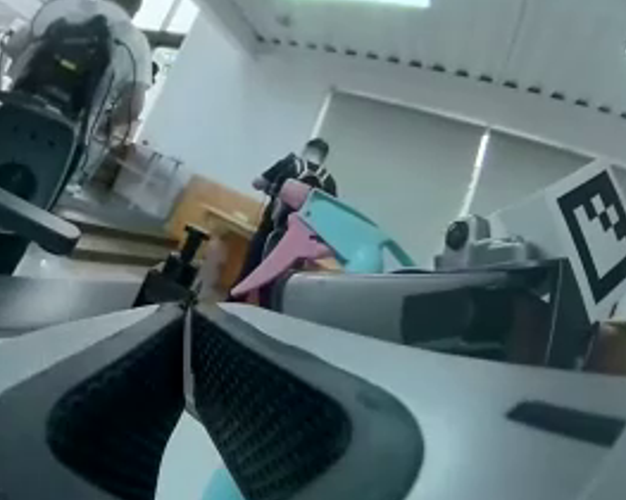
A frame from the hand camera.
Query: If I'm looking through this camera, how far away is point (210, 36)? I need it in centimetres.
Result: roughly 431 cm
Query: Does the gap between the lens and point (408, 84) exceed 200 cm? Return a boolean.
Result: true
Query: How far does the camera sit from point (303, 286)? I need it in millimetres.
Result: roughly 157 mm
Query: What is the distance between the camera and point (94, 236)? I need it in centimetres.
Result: roughly 273 cm
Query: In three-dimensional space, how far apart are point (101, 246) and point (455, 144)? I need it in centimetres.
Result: roughly 363 cm
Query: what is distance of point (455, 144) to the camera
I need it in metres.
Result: roughly 3.87 m
